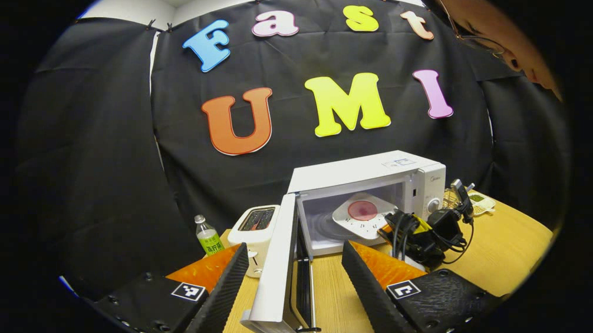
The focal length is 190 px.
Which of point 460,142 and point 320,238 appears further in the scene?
point 460,142

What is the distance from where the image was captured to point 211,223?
740 millimetres

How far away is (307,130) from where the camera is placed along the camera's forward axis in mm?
737

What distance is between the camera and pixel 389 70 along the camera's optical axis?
0.69m

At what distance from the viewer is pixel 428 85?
26.24 inches

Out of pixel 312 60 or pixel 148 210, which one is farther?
pixel 312 60

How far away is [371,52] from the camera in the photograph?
678mm

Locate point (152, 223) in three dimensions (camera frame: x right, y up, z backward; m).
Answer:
(-0.584, -0.264, -0.569)

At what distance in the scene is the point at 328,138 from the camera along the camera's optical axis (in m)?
0.74

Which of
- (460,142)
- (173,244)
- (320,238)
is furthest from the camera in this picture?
(460,142)

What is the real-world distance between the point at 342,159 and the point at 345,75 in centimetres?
41.4

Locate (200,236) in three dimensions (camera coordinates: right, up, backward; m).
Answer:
(-0.251, -0.207, -0.414)

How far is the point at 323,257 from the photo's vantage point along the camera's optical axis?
0.46 metres

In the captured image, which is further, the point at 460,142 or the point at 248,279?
the point at 460,142

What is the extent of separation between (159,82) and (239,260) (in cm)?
92.5

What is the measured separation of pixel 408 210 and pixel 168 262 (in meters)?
0.94

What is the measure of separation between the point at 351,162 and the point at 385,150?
0.27 meters

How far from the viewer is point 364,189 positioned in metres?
0.40

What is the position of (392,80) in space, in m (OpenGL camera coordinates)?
(0.436, 0.444, -0.696)

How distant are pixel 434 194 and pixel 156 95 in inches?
42.95

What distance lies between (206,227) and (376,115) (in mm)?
777

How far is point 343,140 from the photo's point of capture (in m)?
0.75

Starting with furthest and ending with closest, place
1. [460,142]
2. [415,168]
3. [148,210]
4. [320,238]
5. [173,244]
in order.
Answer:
[460,142] > [173,244] > [148,210] > [320,238] > [415,168]
